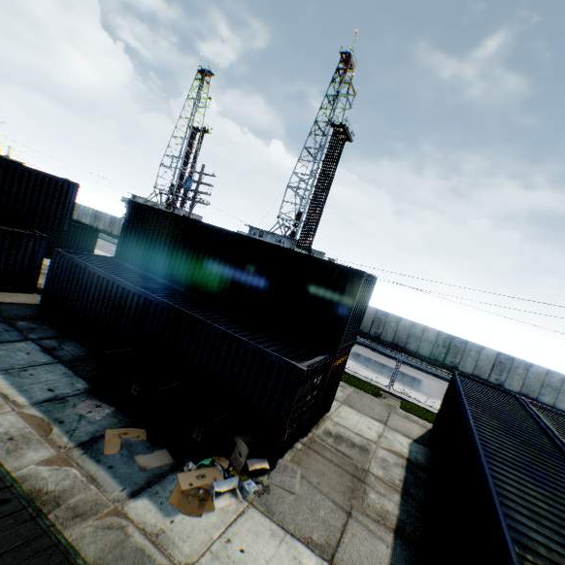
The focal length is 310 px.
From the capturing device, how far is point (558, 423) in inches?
440

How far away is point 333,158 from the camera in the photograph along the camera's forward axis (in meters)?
47.1

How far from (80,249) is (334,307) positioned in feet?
79.0

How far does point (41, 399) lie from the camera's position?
8.55 meters

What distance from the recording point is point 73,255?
13825 millimetres

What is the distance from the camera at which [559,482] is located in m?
6.39

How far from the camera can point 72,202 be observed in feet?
58.0

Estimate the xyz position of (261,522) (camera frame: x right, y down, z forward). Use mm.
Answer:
(-443, 5272, 6753)

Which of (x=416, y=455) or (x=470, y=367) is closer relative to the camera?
(x=416, y=455)

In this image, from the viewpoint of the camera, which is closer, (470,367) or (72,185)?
(72,185)

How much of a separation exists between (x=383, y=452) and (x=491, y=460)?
5.30 m

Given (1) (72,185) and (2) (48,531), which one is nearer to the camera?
(2) (48,531)

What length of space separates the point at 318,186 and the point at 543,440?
148ft

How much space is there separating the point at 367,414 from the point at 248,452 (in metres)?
7.99

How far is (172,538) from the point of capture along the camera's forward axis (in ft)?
19.2

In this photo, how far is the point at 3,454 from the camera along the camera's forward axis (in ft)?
21.5

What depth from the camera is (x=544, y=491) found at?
5.82 meters

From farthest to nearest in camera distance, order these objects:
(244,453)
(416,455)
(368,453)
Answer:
(416,455), (368,453), (244,453)

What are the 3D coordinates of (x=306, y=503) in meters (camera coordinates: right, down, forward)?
(0.61, 5.53, 7.67)

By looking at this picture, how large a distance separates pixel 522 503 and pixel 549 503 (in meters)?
0.79

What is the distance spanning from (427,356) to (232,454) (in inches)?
1032

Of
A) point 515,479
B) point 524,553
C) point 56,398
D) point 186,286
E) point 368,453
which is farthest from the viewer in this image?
point 186,286

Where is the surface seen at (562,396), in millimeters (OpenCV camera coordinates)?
(22995, 9366, 24711)
